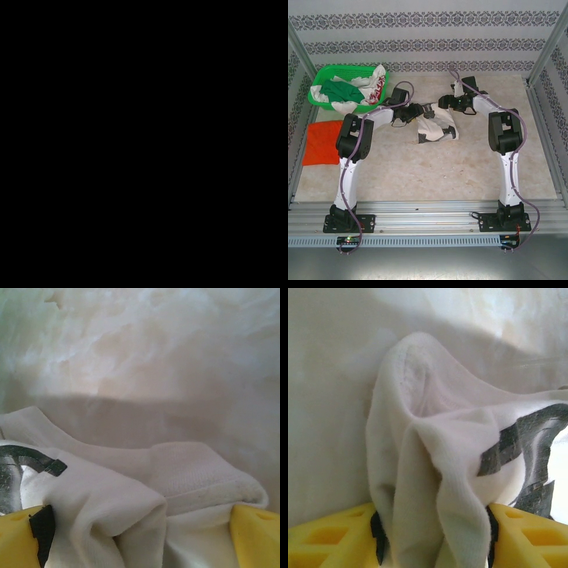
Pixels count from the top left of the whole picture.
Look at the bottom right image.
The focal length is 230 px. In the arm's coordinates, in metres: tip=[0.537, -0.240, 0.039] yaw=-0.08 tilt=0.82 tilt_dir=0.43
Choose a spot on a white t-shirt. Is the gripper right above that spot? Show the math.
White t-shirt: pixel (426, 463)
Spot straight below the gripper: (410, 501)
Error right in the image ≈ -0.017 m, ignoring height (the point only appears right of the landing spot because of the viewpoint)
Error up in the image ≈ 0.026 m
Image right, in the arm's axes = (cos(yaw), sin(yaw)) = (cos(-0.08), sin(-0.08)) = (0.997, -0.080)
Image up, in the arm's axes = (-sin(yaw), cos(yaw)) = (0.080, 0.997)
Move = error right × image right + error up × image up = -0.017 × (0.997, -0.080) + 0.026 × (0.080, 0.997) = (-0.015, 0.027) m
Goal = tip + move = (0.537, -0.240) + (-0.015, 0.027) = (0.522, -0.213) m
Distance to move = √((-0.015)² + 0.027²) = 0.031 m
Lined up (within 0.02 m)? 0.031 ≥ 0.02, so no
